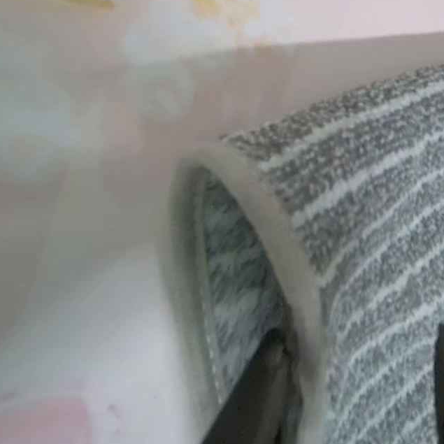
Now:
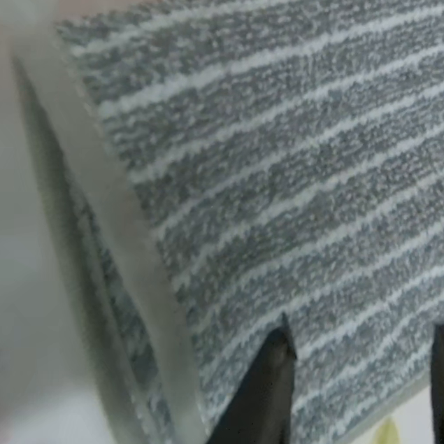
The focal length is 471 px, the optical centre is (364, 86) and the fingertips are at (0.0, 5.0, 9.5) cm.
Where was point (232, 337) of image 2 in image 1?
[341, 416]
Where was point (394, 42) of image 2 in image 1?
out of view
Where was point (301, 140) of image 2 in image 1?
[400, 229]
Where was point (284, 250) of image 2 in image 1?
[382, 330]
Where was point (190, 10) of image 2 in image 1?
[336, 121]
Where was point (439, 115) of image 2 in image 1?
out of view
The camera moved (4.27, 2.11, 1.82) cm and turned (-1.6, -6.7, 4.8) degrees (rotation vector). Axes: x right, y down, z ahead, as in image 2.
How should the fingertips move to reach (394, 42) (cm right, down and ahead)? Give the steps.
Same point in image 1: out of view, so can't triangulate
Depth: about 14.5 cm
Right of the camera = (x - centre x) * depth / focal length = (394 - 364) * 14.5 / 471 = 0.9 cm
Down from the camera = (y - centre y) * depth / focal length = (42 - 86) * 14.5 / 471 = -1.4 cm
From the fingertips = (right, down, depth) - fingertips = (0.9, -1.4, 14.5) - (0.0, 5.0, 9.5) = (0.9, -6.4, 5.0) cm
Between the fingers? no
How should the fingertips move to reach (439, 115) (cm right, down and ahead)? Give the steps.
Same point in image 1: out of view, so can't triangulate
Depth: about 15.3 cm
Right of the camera = (x - centre x) * depth / focal length = (439 - 364) * 15.3 / 471 = 2.4 cm
Down from the camera = (y - centre y) * depth / focal length = (115 - 86) * 15.3 / 471 = 0.9 cm
From the fingertips = (right, down, depth) - fingertips = (2.4, 0.9, 15.3) - (0.0, 5.0, 9.5) = (2.4, -4.1, 5.8) cm
Between the fingers? no
